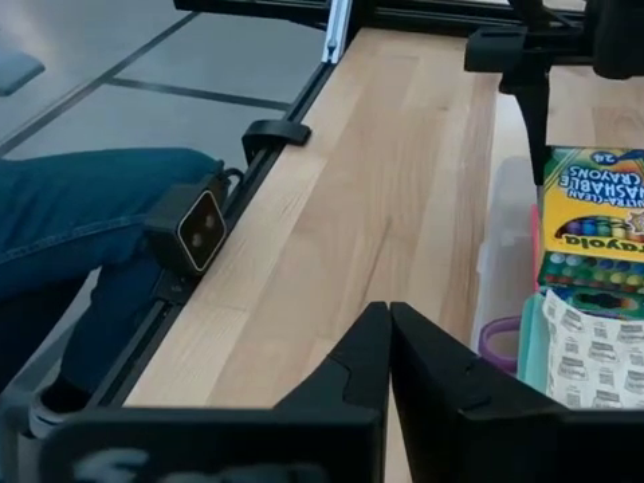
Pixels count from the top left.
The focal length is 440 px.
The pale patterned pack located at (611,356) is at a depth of 8.2 inches.
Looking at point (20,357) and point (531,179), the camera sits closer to point (531,179).
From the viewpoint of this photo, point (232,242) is 13.0 inches away.
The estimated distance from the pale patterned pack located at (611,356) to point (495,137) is 9.7 inches.
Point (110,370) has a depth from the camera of 10.5 inches.
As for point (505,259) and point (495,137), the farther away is point (495,137).
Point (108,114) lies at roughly 79.4 inches from the camera.
